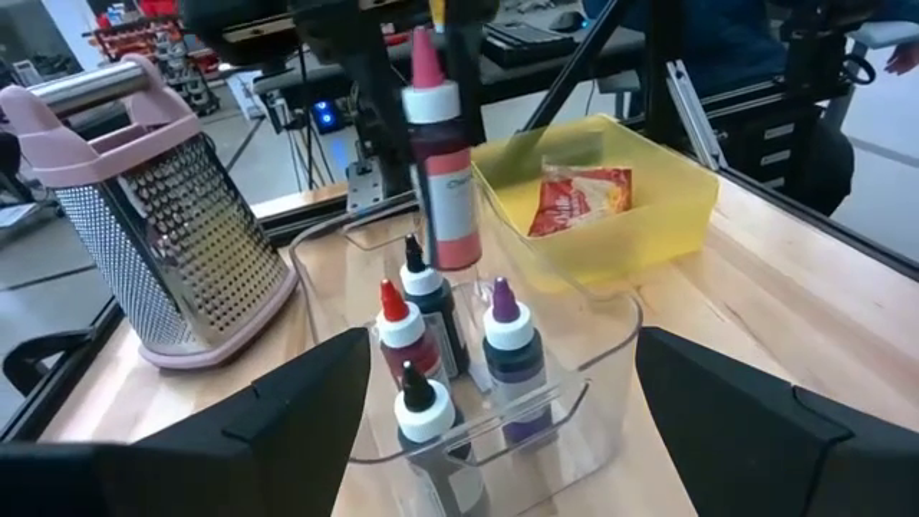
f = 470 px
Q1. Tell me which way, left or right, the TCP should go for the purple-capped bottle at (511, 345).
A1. right

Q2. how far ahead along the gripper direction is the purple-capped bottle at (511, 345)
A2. about 5.1 inches

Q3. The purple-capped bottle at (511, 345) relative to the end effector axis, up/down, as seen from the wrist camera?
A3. 3.0 inches down

